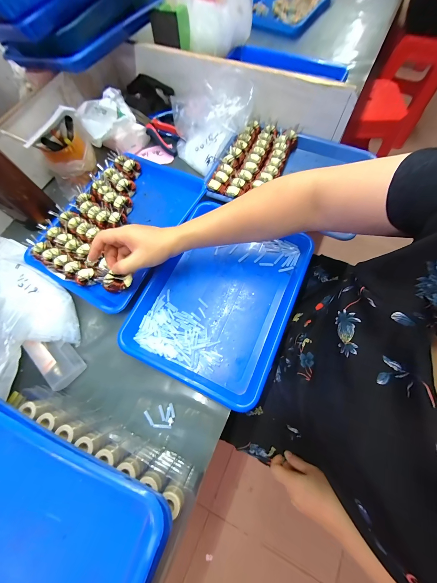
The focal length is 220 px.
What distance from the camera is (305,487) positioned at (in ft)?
1.13

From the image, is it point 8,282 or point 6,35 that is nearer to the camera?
point 8,282

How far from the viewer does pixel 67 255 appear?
406mm

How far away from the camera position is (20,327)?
0.33 meters

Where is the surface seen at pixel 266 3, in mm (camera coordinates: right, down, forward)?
(161, -956, 720)

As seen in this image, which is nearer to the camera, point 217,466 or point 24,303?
point 24,303

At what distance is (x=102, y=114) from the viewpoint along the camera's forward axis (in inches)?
18.16

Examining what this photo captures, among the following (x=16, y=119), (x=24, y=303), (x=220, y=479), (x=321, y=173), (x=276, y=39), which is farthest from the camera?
(x=220, y=479)

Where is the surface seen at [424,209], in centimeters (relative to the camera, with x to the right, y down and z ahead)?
(19.3, -7.7, 20.3)

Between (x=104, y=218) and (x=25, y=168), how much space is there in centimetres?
22.5

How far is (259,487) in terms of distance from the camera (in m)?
0.83

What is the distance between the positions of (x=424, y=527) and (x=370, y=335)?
0.470 ft

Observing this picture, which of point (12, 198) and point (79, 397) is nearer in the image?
point (79, 397)

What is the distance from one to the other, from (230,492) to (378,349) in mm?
964

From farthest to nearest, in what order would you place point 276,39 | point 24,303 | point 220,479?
point 220,479 → point 276,39 → point 24,303

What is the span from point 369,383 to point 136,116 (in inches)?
27.16

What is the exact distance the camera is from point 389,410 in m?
0.20

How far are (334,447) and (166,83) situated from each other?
2.586 feet

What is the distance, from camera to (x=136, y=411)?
350 mm

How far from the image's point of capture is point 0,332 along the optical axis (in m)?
0.30

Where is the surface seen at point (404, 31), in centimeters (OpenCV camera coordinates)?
(88.9, -124.6, 103.7)

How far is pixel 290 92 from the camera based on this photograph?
0.45 meters

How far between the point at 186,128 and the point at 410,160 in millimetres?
461
